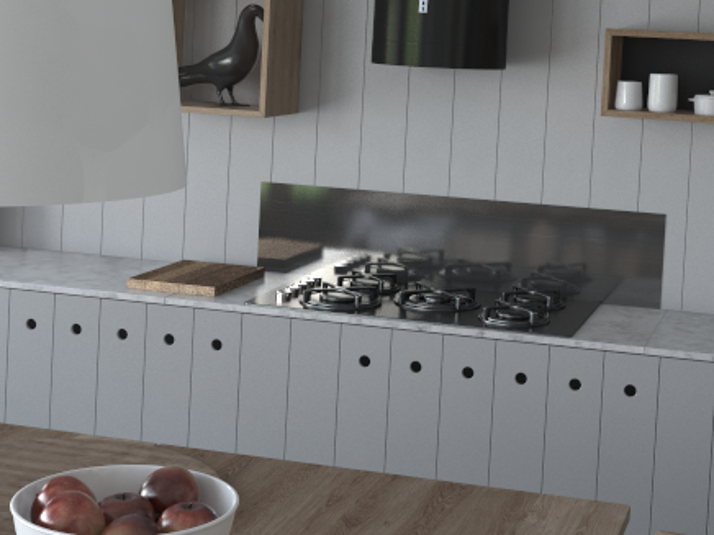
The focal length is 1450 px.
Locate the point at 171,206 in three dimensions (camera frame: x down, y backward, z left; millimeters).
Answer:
(-210, -4979, 628)

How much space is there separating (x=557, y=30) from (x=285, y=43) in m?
0.87

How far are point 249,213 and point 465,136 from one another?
31.2 inches

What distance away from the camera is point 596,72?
446 cm

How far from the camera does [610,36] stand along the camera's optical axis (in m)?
4.19

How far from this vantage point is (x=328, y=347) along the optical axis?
14.0 ft

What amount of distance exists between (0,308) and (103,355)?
0.37 meters

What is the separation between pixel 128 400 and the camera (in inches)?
177

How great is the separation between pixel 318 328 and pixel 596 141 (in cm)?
105

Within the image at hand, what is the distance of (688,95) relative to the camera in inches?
172

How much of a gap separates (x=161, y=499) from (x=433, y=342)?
2044mm

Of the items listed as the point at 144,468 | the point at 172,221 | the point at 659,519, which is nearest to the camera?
the point at 144,468

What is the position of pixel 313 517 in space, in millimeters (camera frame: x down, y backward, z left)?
(424, -2562, 69)

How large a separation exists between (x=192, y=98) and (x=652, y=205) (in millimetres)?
1583

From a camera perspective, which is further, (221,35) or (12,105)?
(221,35)

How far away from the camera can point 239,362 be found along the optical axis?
171 inches

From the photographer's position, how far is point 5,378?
4607 mm

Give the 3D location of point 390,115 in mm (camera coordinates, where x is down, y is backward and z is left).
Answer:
(-494, -4688, -108)

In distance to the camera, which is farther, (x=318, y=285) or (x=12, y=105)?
(x=318, y=285)

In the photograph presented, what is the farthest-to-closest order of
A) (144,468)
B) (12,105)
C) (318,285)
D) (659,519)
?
(318,285)
(659,519)
(144,468)
(12,105)

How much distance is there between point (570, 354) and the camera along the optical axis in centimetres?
403

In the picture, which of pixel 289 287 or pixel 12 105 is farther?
pixel 289 287

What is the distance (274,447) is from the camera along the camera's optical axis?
4.35 metres
